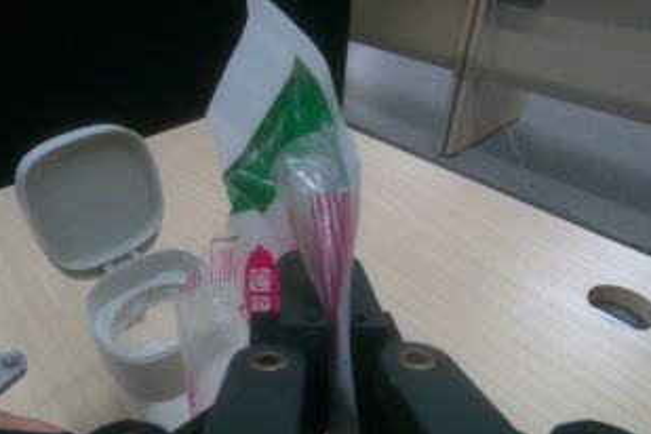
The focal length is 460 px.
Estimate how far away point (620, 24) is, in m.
1.221
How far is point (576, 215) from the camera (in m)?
1.381
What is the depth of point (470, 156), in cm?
166.8
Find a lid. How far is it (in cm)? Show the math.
Pixel: (87, 180)
Edges: (29, 220), (157, 172)
Apparent size = sqrt((157 - 29)**2 + (220 - 172)**2) = 137 px
Physical size ~ 7.4 cm
Depth = focal length * physical size / apparent size = 460 * 7.4 / 137 = 24.8 cm
